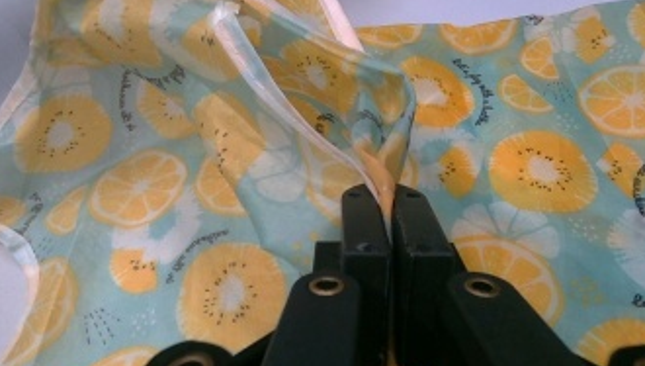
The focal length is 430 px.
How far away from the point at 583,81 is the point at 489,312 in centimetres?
21.4

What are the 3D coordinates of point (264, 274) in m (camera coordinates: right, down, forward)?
(-0.025, 0.040, 0.186)

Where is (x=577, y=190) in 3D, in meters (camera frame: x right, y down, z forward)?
(0.116, 0.004, 0.188)

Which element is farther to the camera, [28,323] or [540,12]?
[540,12]

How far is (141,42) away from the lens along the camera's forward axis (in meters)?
0.189

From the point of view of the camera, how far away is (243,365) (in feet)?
0.201

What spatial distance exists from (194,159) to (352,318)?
186mm

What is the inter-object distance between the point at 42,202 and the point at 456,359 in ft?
0.772

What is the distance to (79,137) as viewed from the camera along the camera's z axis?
0.231 metres

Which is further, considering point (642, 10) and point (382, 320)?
point (642, 10)

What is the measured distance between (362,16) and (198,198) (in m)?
0.176

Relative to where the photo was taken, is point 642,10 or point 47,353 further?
point 642,10

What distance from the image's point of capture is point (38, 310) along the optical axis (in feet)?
0.626

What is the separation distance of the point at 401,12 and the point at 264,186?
0.622ft

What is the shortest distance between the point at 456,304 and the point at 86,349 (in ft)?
0.561

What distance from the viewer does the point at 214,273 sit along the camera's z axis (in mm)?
190

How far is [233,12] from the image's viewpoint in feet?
0.532

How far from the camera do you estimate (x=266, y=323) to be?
0.567 ft

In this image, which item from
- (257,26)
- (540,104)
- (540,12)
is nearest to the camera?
(257,26)

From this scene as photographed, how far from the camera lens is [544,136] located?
0.209 m

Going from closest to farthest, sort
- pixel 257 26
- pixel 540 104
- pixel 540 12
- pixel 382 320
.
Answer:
pixel 382 320 → pixel 257 26 → pixel 540 104 → pixel 540 12

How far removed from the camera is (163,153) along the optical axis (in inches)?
9.26

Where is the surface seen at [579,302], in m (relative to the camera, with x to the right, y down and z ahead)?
(0.099, 0.046, 0.159)
